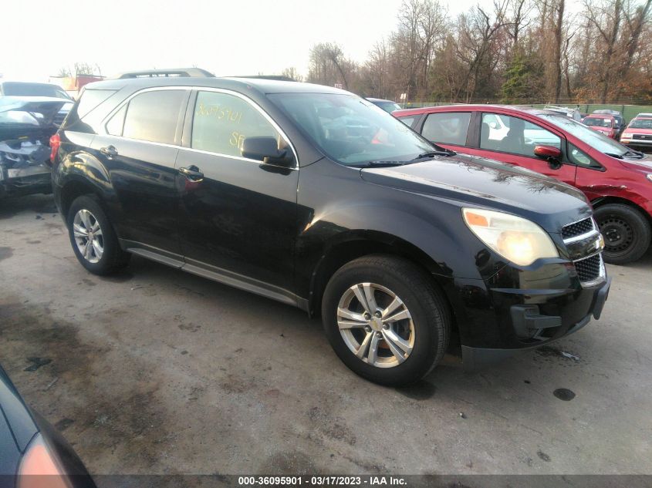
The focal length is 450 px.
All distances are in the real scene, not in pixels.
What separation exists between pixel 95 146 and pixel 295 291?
245 cm

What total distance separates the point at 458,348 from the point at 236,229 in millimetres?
1677

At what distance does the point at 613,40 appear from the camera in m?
36.5

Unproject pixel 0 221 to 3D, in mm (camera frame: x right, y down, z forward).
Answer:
(-4698, -323, 6539)

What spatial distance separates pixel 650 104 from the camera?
34.1 metres

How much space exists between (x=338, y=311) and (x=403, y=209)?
764 mm

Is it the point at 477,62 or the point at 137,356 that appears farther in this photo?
the point at 477,62

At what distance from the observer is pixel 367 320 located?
8.96 feet

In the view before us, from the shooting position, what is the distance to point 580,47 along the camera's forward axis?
39188 mm

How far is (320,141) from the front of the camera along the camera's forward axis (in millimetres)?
3061

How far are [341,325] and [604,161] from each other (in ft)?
12.9

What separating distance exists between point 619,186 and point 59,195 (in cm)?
584

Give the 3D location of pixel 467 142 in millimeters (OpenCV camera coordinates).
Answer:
(1781, -1284, 5715)

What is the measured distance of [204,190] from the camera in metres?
3.32

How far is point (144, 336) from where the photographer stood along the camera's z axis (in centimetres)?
337

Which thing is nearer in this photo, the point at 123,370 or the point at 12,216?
the point at 123,370

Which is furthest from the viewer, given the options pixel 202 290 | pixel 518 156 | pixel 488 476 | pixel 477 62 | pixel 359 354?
pixel 477 62

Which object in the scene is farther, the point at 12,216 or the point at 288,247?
the point at 12,216

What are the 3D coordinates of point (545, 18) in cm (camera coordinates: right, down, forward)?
(1874, -1927, 3862)

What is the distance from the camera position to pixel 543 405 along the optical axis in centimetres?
267

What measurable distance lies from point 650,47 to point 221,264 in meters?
43.3

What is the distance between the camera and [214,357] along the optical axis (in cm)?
312

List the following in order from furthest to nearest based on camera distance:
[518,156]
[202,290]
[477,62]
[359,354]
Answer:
[477,62] > [518,156] > [202,290] > [359,354]
